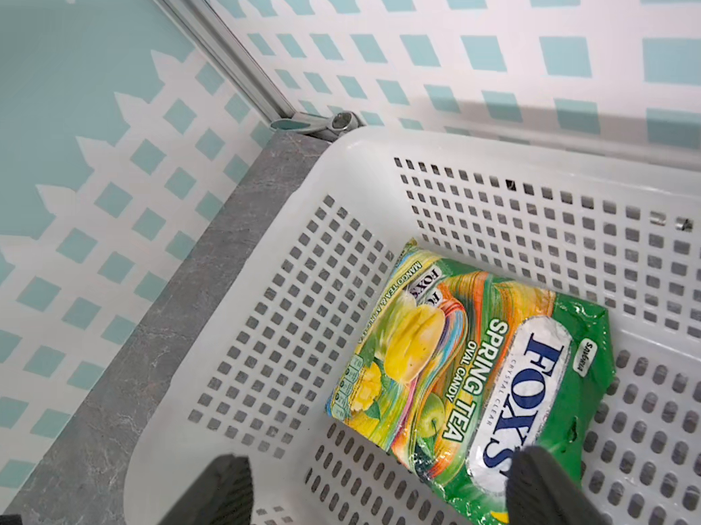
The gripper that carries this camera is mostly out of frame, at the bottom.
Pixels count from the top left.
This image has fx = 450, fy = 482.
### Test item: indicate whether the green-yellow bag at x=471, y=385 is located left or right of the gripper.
Right

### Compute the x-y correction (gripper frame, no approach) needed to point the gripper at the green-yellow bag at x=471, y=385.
2.1 inches to the right, 4.5 inches down

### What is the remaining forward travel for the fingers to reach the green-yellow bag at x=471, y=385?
Approximately 5.7 inches

